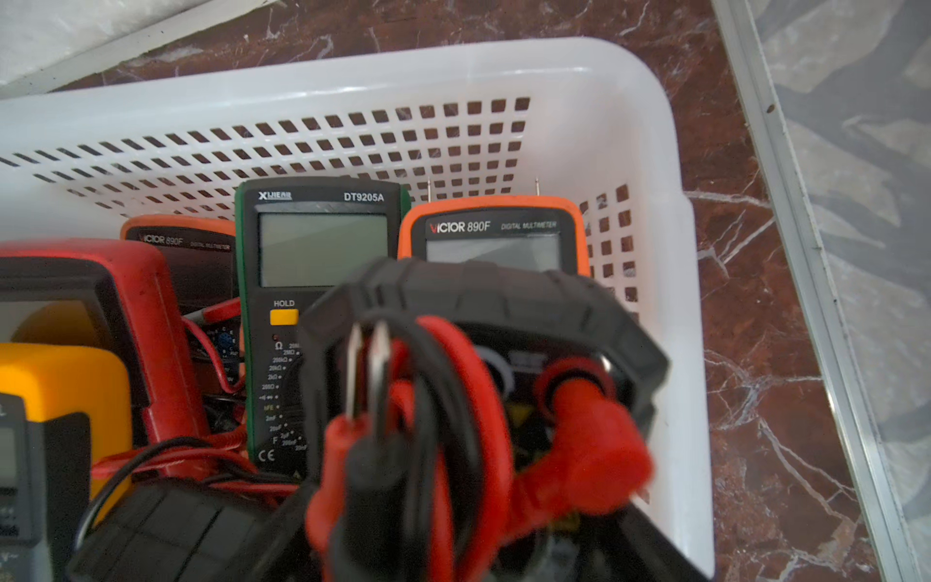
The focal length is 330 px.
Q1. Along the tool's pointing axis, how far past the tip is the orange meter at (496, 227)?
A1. around 71 mm

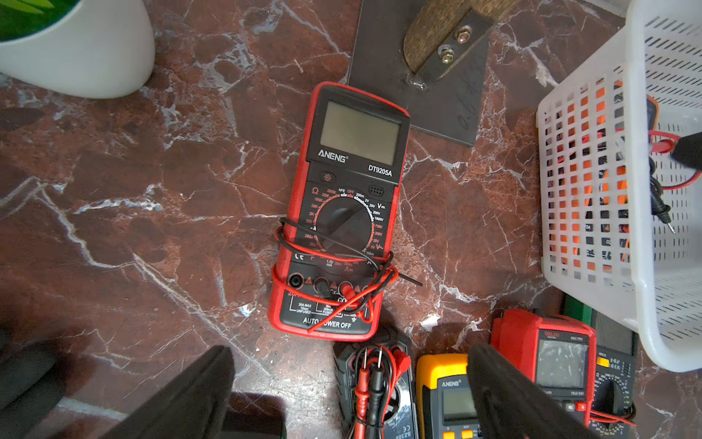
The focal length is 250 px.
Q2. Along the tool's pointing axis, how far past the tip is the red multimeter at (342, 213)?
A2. around 110 mm

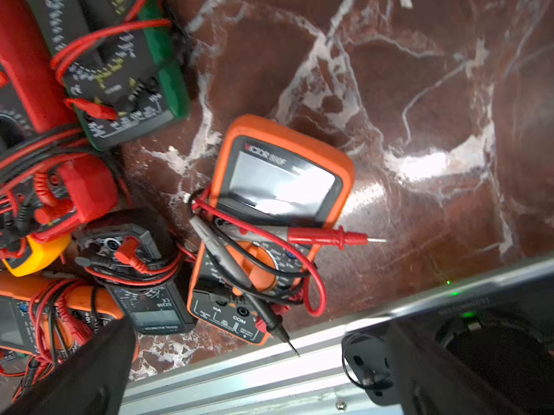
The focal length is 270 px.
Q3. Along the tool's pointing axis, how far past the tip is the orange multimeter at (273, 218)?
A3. around 82 mm

